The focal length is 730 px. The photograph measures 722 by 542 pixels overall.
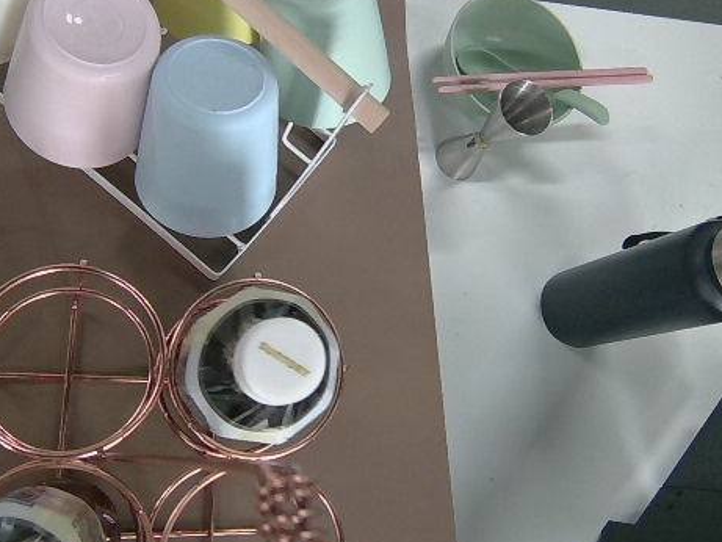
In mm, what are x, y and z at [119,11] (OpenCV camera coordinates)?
(-106, -114, 313)

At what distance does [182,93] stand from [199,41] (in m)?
0.031

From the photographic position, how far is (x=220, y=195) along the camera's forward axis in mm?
352

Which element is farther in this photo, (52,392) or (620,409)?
(620,409)

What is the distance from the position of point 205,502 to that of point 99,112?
23.9 cm

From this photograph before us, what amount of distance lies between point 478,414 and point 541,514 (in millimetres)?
97

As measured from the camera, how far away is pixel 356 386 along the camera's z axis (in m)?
0.485

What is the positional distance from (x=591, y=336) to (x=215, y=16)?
1.349ft

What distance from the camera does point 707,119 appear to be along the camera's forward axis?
787mm

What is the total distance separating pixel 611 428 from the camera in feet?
2.183

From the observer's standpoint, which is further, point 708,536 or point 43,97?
point 708,536

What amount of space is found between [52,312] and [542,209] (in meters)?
0.448

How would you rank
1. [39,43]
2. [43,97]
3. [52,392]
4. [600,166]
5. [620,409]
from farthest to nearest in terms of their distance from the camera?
[600,166] > [620,409] > [52,392] > [43,97] > [39,43]

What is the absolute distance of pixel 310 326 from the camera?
0.910 ft

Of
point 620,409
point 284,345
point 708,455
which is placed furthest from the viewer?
point 620,409

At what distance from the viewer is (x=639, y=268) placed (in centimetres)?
55.5

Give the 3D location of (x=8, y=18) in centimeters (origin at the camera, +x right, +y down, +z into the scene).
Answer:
(-16.3, -11.7, 32.5)

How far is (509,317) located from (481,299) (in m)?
0.030

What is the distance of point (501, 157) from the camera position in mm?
688

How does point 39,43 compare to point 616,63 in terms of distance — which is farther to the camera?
point 616,63

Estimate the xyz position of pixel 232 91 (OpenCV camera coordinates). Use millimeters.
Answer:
(-58, -81, 322)

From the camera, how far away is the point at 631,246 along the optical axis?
62.4 centimetres

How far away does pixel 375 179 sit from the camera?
1.711 ft
